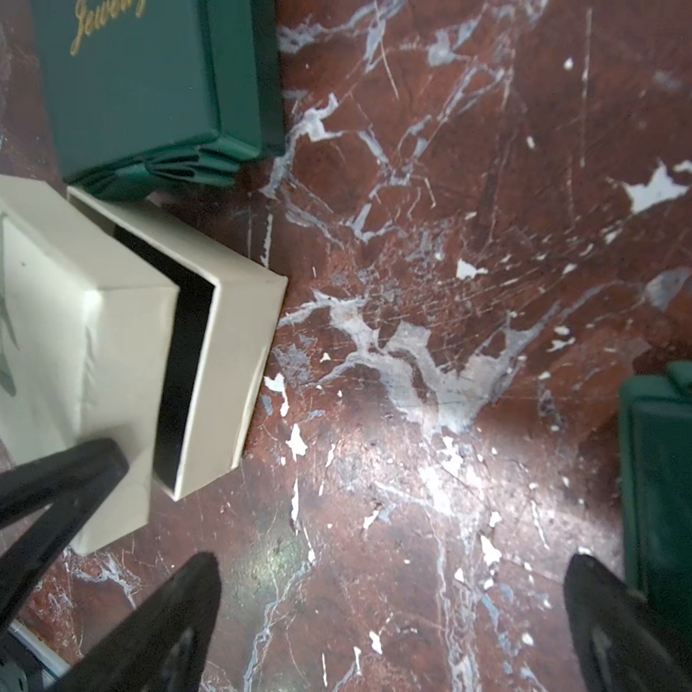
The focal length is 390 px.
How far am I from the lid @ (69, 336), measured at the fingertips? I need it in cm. 9.8 cm from the fingertips.
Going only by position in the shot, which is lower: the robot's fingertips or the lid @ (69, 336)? In the shot, the robot's fingertips appear lower than the lid @ (69, 336).
